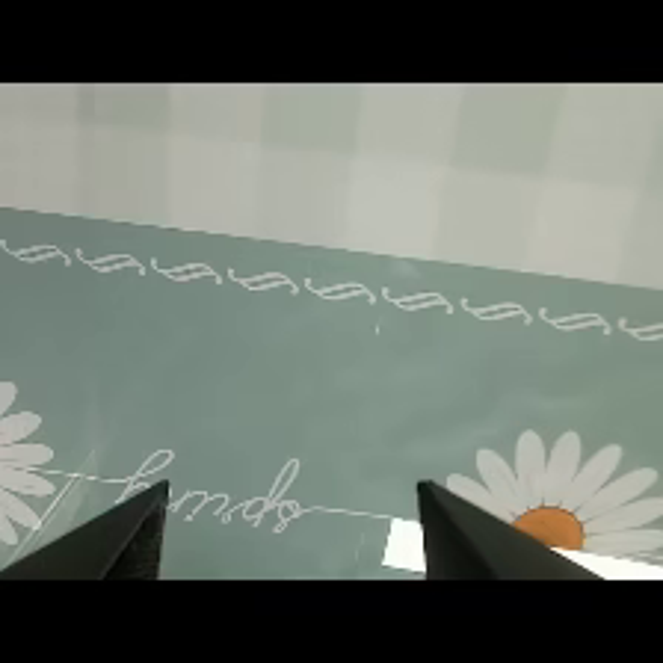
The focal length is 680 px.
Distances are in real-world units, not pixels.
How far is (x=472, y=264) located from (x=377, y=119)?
76 mm

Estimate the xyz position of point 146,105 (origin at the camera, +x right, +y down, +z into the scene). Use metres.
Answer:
(-0.060, -0.113, 0.291)

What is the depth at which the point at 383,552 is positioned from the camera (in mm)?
362

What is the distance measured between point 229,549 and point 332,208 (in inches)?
7.55

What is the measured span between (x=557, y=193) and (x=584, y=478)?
140 mm

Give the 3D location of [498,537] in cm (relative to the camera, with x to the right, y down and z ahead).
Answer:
(4.8, 3.8, 15.4)

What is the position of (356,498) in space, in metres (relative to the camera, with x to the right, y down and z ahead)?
(0.036, 0.067, 0.353)

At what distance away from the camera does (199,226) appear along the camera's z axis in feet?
1.016

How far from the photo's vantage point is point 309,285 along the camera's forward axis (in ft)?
1.031

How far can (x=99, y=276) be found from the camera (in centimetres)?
32.3

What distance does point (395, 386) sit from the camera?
32.8 cm

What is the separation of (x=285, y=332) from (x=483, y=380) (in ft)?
0.318

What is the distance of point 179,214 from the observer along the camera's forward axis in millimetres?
308

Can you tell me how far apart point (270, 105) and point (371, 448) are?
168 millimetres

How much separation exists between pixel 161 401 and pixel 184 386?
0.015 m

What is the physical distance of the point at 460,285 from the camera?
0.307m

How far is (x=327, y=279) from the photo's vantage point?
313mm

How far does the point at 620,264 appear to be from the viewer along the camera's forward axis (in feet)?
0.975

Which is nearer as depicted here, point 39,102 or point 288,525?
point 39,102
